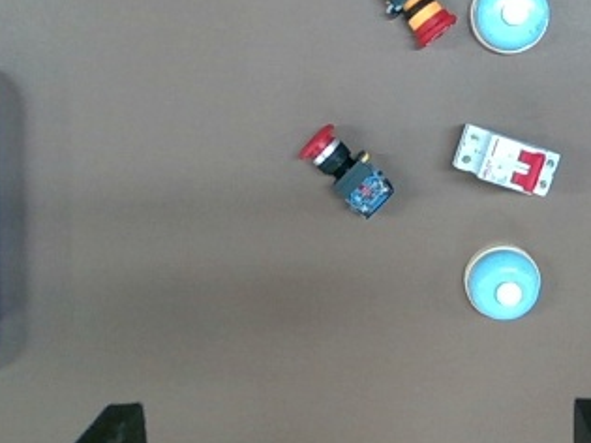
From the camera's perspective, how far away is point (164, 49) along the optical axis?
2.024 feet

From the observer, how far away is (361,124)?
60.7cm

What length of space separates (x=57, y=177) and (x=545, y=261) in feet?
1.389

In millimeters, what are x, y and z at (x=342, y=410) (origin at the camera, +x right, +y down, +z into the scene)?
(44, 166, 663)

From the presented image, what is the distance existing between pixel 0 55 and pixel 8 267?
182 mm

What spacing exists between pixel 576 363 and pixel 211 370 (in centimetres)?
32.2

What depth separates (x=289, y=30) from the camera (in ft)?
1.966

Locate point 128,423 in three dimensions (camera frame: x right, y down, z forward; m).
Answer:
(-0.032, 0.039, 0.152)

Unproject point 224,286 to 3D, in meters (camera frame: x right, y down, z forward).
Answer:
(-0.059, 0.054, 0.653)

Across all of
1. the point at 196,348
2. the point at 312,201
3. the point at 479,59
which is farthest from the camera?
the point at 196,348

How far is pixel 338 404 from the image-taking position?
2.174ft

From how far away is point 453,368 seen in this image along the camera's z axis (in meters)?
0.641

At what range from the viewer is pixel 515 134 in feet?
1.938

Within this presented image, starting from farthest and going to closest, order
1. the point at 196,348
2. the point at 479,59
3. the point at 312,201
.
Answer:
the point at 196,348, the point at 312,201, the point at 479,59

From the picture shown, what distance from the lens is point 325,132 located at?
1.926ft

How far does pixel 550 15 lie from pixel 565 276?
0.735ft

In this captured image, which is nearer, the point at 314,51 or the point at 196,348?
the point at 314,51

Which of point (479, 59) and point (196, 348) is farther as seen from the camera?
point (196, 348)

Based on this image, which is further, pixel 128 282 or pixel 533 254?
pixel 128 282

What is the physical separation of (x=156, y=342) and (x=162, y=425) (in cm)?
7.7

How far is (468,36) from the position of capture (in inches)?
22.82

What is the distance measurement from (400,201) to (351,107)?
0.295ft

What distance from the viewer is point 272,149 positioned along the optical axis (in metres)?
0.622
